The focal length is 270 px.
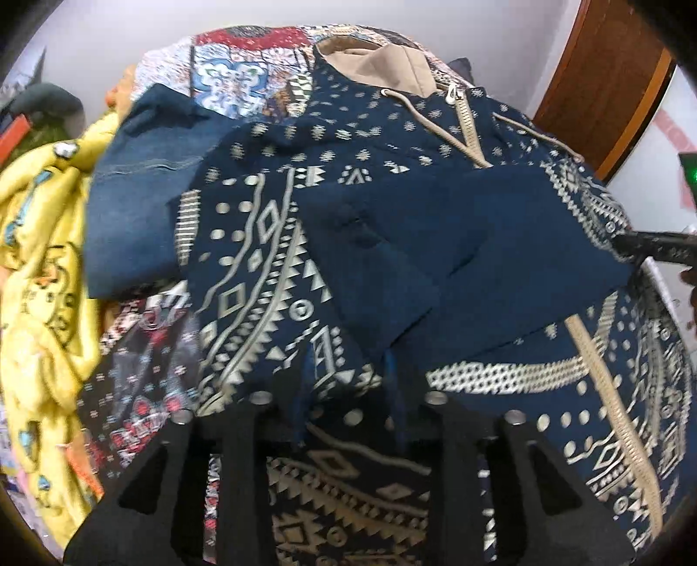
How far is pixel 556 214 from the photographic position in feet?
0.55

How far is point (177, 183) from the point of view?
21.3cm

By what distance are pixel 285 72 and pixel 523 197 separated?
1.388 feet

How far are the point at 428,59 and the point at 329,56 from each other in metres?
0.31

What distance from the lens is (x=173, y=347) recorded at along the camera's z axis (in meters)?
0.14

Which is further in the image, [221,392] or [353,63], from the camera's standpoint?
[353,63]

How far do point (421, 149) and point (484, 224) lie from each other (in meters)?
0.08

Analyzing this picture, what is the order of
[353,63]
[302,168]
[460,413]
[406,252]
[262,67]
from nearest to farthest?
[460,413], [406,252], [302,168], [353,63], [262,67]

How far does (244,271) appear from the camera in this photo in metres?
0.15

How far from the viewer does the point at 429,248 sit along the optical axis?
146 mm

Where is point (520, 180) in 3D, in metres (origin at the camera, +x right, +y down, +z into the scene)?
(0.141, -0.082, 0.176)

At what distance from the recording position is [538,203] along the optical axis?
170 millimetres

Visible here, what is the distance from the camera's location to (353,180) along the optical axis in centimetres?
17.3

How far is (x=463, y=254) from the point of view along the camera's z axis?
0.483ft

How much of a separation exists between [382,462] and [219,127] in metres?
0.39

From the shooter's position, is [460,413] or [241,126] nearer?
[460,413]

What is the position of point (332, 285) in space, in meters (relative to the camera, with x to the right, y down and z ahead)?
(-0.009, 0.003, 0.146)

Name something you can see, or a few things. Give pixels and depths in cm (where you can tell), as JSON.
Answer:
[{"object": "yellow printed cloth", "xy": [39, 283]}, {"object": "plain navy sleeve cuff", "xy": [392, 279], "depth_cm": 13.4}]
